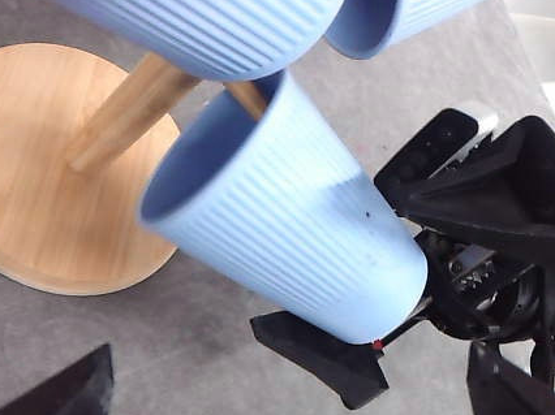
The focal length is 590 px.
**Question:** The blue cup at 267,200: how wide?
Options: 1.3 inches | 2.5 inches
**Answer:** 2.5 inches

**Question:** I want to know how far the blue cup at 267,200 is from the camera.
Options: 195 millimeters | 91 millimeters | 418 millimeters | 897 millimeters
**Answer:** 195 millimeters

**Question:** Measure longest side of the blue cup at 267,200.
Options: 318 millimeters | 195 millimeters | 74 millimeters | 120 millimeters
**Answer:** 120 millimeters

